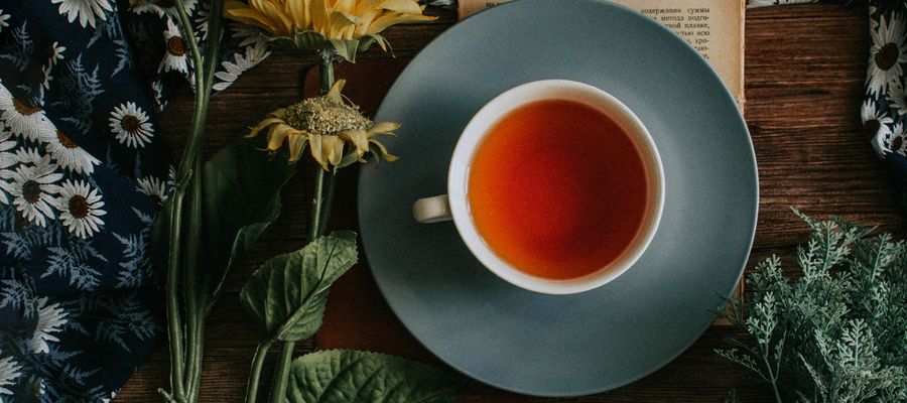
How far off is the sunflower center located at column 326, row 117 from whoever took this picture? ~43 centimeters.
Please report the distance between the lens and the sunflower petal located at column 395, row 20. ~45 centimeters.
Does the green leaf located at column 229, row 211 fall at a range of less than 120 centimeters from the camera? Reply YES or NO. YES.
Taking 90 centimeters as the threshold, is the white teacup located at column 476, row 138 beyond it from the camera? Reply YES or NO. NO.
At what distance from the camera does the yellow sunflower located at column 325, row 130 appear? ~43 centimeters.
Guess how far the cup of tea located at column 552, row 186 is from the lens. ~48 centimeters.
